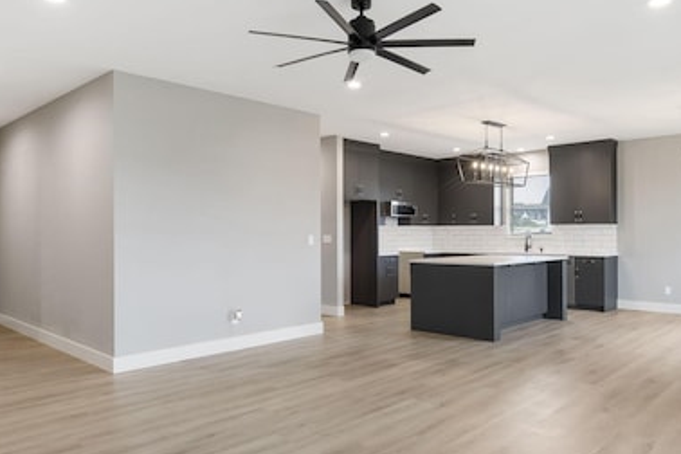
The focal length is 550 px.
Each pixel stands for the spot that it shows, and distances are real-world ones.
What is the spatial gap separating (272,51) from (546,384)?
139 inches

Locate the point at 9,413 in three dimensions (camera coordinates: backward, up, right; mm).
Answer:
(-3918, -1313, -2314)

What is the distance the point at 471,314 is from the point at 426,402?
2554 millimetres

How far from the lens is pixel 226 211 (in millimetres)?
5900

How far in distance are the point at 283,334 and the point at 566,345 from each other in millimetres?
3183

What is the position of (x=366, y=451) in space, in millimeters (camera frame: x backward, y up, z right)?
(-3115, -1284, 153)

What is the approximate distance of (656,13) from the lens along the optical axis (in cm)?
372

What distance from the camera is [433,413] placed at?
3754 mm

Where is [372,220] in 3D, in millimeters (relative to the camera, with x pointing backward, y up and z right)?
(-9026, 95, 527)

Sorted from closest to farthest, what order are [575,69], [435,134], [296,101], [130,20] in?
[130,20]
[575,69]
[296,101]
[435,134]

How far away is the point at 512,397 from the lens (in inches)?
161

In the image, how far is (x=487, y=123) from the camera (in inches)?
293

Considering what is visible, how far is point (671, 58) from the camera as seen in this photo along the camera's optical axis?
467cm

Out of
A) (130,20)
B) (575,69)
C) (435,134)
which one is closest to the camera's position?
(130,20)

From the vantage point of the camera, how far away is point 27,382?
4.73 meters

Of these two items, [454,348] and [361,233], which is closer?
[454,348]

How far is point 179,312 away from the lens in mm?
5482

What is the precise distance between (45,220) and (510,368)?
5274 mm

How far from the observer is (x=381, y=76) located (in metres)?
5.32

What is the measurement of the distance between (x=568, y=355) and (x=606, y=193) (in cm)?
423

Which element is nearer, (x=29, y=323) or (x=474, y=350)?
(x=474, y=350)

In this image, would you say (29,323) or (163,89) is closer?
(163,89)

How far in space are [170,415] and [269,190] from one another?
308 cm
